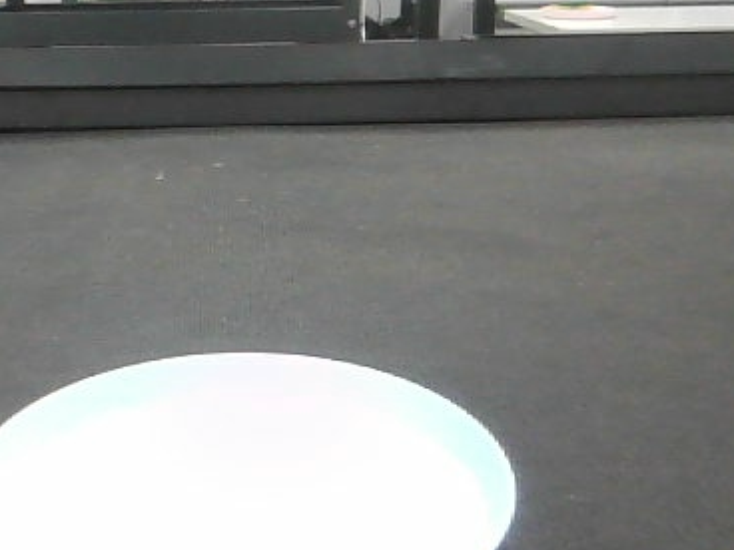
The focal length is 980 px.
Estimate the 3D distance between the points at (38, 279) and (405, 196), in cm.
29.8
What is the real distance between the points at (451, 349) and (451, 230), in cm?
21.0
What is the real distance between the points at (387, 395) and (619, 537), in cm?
10.4
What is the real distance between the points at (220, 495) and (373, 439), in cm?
7.2
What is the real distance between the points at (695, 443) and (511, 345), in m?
0.114
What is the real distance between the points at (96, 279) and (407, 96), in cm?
53.9
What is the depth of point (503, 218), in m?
0.683
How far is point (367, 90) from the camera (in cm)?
98.9
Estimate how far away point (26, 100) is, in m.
1.007
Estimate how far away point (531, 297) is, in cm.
54.7
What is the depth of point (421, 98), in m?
1.001
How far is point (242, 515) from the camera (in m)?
0.337
